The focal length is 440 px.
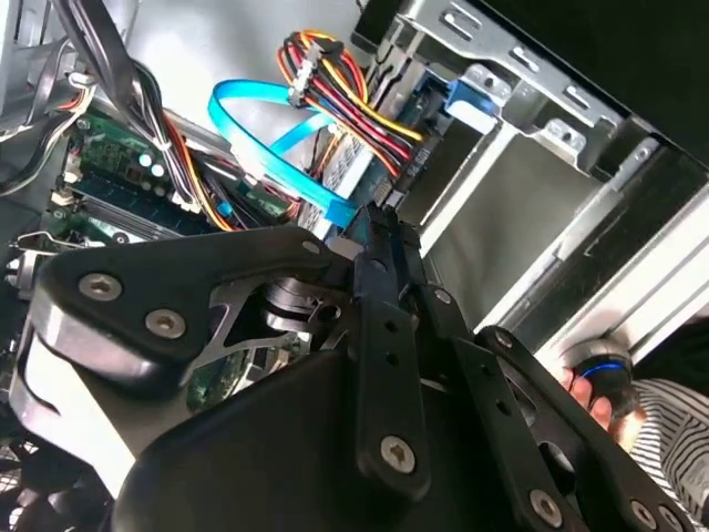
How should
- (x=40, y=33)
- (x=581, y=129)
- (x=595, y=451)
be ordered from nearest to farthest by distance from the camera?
(x=595, y=451) → (x=581, y=129) → (x=40, y=33)

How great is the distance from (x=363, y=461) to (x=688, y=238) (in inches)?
16.55

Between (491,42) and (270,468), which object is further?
(491,42)

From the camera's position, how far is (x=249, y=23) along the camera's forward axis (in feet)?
0.89

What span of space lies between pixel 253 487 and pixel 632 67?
148 mm

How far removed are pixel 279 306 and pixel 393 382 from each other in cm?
4.0

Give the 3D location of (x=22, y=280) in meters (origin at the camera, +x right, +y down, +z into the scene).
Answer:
(-0.235, 0.012, 0.310)

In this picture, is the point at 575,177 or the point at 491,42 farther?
the point at 575,177

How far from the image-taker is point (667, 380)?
70.2 cm

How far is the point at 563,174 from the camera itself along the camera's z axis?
20.6 cm

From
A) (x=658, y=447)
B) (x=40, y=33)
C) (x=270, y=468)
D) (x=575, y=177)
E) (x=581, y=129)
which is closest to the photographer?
(x=270, y=468)

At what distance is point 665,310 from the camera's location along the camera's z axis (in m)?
0.41

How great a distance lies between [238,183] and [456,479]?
8.86 inches

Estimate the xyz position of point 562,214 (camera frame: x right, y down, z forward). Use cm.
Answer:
(9.4, -2.2, 19.5)

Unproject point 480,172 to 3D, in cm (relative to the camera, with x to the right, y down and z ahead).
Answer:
(4.8, -3.4, 16.5)

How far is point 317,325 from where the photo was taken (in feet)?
0.36

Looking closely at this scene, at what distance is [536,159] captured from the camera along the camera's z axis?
0.23 metres

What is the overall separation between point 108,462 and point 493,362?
7.5 centimetres

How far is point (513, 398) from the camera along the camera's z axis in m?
0.09

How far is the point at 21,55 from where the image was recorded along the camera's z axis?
0.20 m

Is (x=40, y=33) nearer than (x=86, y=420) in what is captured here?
No

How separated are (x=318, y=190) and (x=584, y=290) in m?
0.11

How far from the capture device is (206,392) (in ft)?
1.28
